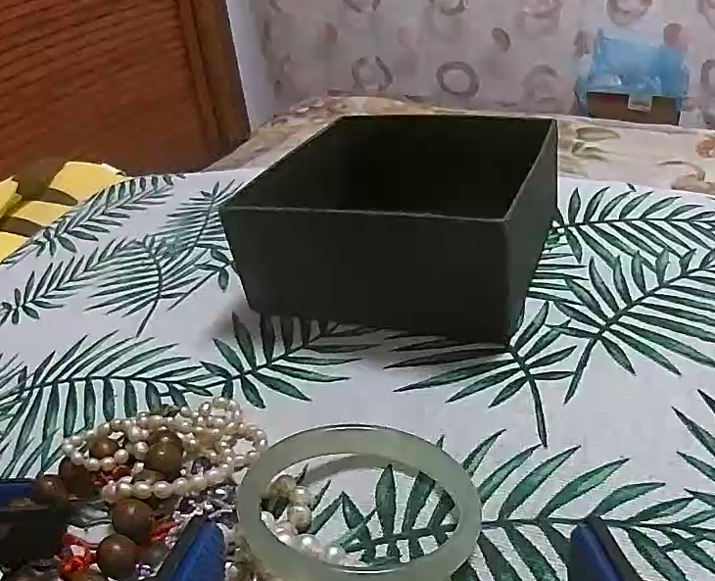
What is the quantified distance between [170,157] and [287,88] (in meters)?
1.189

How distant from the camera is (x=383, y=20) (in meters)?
2.083

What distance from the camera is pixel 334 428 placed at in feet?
0.639

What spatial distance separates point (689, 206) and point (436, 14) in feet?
6.357

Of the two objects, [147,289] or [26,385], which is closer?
[26,385]

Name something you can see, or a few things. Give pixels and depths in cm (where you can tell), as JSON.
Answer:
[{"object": "open black box", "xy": [381, 265], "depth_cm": 24.1}, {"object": "yellow plush toy", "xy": [9, 216], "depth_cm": 69.9}, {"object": "brown wooden bead bracelet", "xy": [119, 554]}]

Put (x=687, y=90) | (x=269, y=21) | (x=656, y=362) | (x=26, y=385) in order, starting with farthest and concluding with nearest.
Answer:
(x=269, y=21), (x=687, y=90), (x=26, y=385), (x=656, y=362)

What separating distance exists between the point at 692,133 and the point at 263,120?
1.749 meters

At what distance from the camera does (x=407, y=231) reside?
22.5 centimetres

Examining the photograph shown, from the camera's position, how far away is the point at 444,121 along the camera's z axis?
325mm

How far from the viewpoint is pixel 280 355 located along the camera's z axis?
0.259 meters

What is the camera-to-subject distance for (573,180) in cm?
36.0

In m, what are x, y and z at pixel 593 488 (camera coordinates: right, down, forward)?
(0.074, 0.061, 0.173)

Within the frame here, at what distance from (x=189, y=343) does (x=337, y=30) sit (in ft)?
7.039

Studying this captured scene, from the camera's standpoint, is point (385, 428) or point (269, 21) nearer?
point (385, 428)

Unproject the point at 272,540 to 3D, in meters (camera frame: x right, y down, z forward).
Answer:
(-0.023, 0.065, 0.149)

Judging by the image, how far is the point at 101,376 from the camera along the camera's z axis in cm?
26.9

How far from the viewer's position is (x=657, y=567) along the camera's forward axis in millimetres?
144
